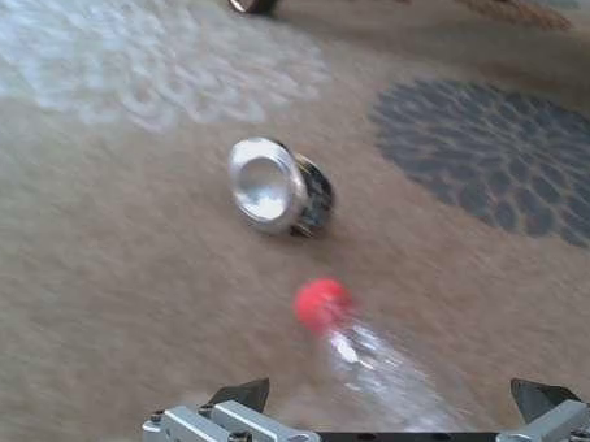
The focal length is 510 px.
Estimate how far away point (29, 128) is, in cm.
43.5
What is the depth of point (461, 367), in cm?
32.3
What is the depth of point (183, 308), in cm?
31.7
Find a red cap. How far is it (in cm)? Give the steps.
Pixel: (322, 300)
Endpoints: (299, 318), (345, 288)
Size in pixels = sqrt((345 - 299)^2 + (318 - 288)^2) = 55 px
Actual size: about 3.1 cm
Distance from the camera = focal length * actual size / size in pixels = 510 * 3.1 / 55 = 28.7 cm
